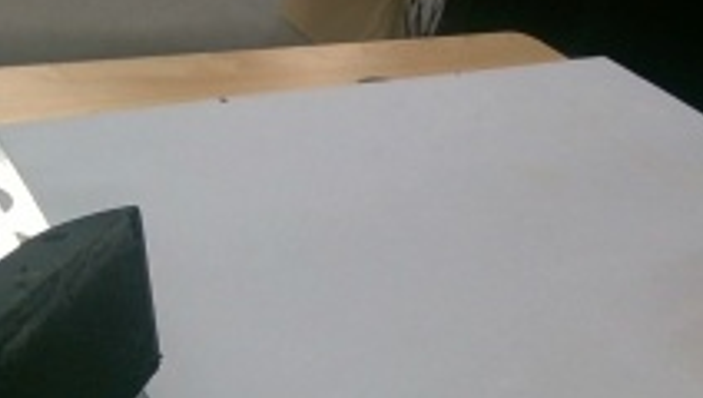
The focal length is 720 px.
**Question:** Is distance camera to pixel (x=535, y=71) smaller than 30 cm? Reply YES or NO.
**Answer:** NO

**Question:** Find the distance between pixel (x=164, y=140) and the camera. Answer in cm. Round it.
**Answer:** About 40 cm.

**Question:** Depth estimate for pixel (x=396, y=44), please. Answer in cm. Round it.
**Answer:** Looks like 64 cm.

